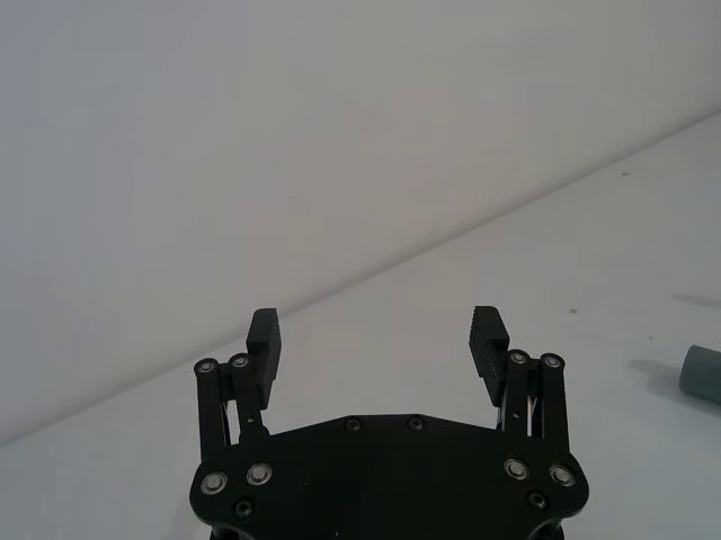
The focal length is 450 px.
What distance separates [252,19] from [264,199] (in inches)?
5.05

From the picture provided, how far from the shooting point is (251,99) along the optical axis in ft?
1.055

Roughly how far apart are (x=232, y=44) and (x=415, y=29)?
154 millimetres

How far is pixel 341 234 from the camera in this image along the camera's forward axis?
0.413 meters

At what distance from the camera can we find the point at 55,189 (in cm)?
28.5

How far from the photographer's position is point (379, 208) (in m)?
0.423

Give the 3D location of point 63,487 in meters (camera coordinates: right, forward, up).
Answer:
(-0.204, 0.302, -0.149)

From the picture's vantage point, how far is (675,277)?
0.358 metres

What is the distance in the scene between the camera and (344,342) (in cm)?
36.0

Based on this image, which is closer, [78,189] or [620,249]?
[78,189]

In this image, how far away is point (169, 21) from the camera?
0.278 m

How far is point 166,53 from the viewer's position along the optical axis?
0.929 ft

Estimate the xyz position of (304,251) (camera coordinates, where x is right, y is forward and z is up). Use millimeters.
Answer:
(-49, 400, 18)

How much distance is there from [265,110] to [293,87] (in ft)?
0.093

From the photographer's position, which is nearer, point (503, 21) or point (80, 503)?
point (80, 503)

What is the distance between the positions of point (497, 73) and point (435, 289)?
0.723ft

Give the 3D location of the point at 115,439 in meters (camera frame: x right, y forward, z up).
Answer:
(-0.183, 0.329, -0.126)

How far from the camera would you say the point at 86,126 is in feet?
0.913

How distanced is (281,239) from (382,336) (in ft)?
0.394

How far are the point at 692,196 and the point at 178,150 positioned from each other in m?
0.504
